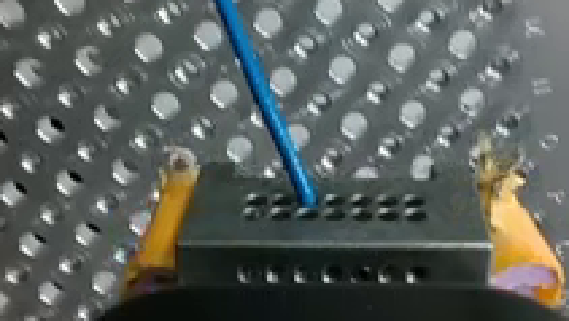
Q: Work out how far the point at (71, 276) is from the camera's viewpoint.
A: Around 0.304 m.
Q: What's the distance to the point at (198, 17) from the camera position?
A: It's roughly 0.265 m from the lens.
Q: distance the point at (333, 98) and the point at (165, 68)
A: I get 0.056 m.
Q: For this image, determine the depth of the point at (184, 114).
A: It's roughly 0.278 m from the lens.
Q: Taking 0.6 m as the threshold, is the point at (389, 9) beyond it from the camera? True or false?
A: false
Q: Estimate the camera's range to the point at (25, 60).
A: I'd estimate 0.274 m.
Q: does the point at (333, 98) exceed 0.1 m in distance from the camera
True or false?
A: true
